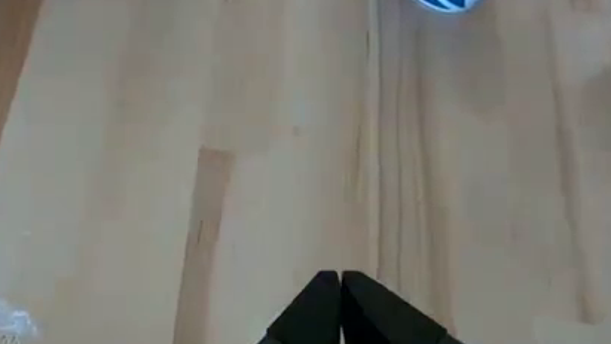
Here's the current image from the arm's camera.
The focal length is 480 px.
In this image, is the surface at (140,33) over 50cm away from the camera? no
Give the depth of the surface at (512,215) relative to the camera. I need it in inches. 11.1in
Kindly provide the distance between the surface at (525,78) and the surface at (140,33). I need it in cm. 24.6cm
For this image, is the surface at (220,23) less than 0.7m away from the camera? yes
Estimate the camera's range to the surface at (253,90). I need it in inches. 10.7in
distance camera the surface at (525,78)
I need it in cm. 32.9cm
